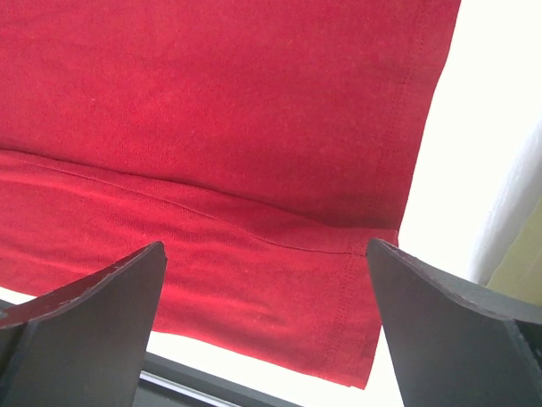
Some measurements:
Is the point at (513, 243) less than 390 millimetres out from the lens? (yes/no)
Yes
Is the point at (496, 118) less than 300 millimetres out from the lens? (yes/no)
Yes
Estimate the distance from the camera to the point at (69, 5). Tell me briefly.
Somewhere near 256 millimetres.
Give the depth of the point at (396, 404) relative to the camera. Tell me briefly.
278 millimetres, roughly.
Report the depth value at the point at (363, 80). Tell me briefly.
Depth: 228 millimetres.
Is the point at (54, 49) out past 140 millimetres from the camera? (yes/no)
Yes
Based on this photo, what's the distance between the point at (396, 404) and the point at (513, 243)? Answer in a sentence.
The distance is about 163 millimetres.
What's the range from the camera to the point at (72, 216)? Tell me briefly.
285 millimetres or so.
